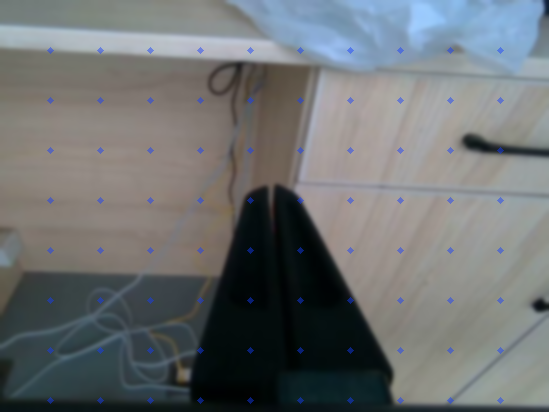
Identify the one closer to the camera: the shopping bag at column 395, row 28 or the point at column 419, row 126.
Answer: the shopping bag at column 395, row 28
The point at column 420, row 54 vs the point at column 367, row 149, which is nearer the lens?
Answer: the point at column 420, row 54
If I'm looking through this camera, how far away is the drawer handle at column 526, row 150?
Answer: about 398 millimetres
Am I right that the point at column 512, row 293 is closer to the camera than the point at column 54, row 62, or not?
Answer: yes
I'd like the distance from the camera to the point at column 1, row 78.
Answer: about 776 millimetres
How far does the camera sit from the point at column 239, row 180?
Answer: about 952 millimetres
